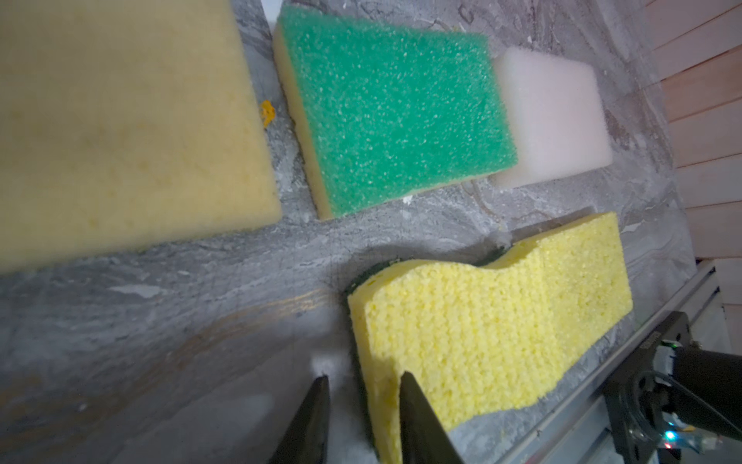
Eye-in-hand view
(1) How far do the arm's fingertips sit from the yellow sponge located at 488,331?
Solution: 0.060 m.
